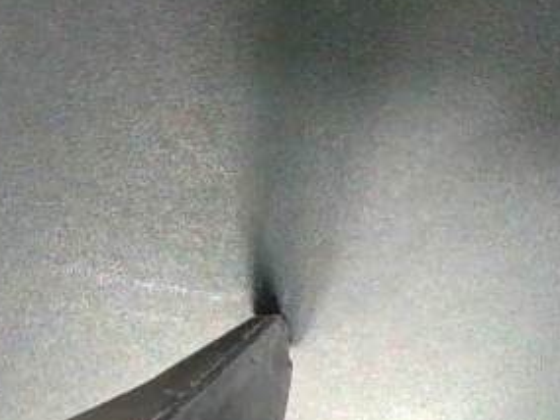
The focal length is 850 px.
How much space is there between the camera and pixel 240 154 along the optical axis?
12.4 centimetres

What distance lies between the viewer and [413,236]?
131mm

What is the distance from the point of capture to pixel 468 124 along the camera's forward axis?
0.113 m

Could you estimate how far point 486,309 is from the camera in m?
0.140

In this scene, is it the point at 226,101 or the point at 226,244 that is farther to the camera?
the point at 226,244

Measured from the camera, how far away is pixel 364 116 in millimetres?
115

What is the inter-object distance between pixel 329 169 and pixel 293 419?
7.1 cm

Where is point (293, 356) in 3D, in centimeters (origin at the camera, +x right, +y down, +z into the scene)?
(0.3, 2.7, 15.9)

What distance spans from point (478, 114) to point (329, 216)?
3.0 centimetres

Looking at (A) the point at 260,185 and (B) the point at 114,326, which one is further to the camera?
(B) the point at 114,326

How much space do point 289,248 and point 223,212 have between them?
1.2cm

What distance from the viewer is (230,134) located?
4.78 inches

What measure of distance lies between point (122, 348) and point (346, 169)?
0.064m

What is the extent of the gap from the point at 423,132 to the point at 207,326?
0.060m

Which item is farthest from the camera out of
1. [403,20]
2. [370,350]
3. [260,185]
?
[370,350]

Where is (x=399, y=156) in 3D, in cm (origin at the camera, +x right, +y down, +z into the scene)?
(1.7, -0.8, 11.9)

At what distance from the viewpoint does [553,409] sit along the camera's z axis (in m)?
0.160

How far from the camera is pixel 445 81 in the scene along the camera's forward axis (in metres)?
0.108

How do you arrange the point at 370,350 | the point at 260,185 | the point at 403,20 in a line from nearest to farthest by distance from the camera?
1. the point at 403,20
2. the point at 260,185
3. the point at 370,350

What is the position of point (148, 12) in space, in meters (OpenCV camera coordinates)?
(-0.015, -0.024, 0.109)

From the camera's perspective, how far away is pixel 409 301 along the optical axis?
0.142m

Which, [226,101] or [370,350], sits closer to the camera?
[226,101]

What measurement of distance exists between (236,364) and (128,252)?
0.096 feet
